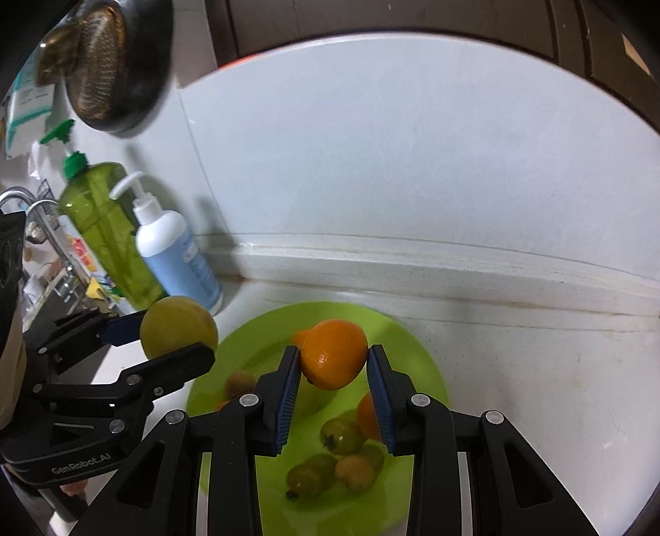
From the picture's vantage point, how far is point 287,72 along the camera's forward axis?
0.14 metres

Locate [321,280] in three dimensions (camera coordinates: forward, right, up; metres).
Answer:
(0.286, -0.013, 0.003)

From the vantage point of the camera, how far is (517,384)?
0.571ft

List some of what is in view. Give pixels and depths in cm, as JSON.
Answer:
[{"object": "green plate", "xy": [425, 371], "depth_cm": 18.6}]

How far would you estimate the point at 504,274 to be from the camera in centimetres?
21.2

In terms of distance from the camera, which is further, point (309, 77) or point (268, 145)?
point (268, 145)

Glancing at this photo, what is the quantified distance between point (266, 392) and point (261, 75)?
21.9 centimetres

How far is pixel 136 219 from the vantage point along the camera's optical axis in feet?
0.70

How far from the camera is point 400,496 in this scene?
122 millimetres

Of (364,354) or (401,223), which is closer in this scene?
(364,354)

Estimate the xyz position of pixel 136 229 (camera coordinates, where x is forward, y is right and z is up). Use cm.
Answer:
(21.6, -21.8, 6.0)

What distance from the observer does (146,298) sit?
0.24 meters

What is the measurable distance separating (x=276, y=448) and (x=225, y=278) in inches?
11.77

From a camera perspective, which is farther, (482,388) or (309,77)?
(482,388)

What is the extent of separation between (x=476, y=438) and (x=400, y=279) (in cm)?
20.3

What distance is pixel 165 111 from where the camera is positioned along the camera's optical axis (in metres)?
0.18

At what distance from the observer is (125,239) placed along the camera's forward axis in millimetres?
203

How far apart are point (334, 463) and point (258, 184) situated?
0.25 metres
